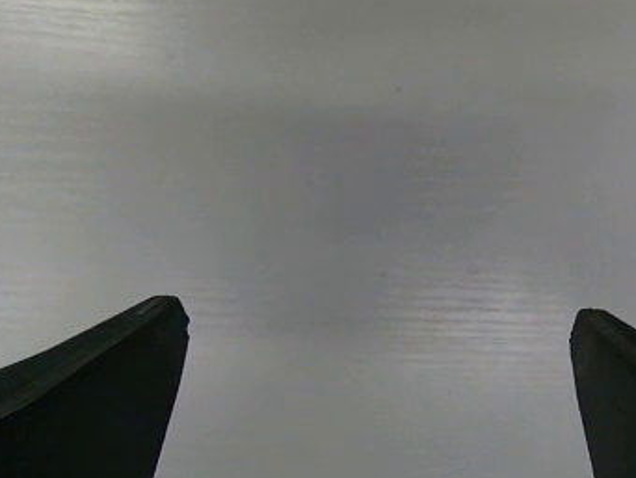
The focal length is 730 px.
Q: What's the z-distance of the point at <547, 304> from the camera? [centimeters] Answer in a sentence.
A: That's 29.8 centimetres.
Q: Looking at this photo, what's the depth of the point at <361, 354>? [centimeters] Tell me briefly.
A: Looks like 29.1 centimetres.
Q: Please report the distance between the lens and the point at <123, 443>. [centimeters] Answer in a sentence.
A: That's 12.4 centimetres.
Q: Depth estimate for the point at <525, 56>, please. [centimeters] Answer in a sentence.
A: It's 26.5 centimetres away.
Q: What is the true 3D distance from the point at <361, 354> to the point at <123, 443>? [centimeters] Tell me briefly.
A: Roughly 17.5 centimetres in a straight line.
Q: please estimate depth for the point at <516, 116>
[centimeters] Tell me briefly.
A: 27.1 centimetres, roughly.
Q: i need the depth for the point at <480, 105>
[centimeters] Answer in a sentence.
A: It's about 26.8 centimetres away.
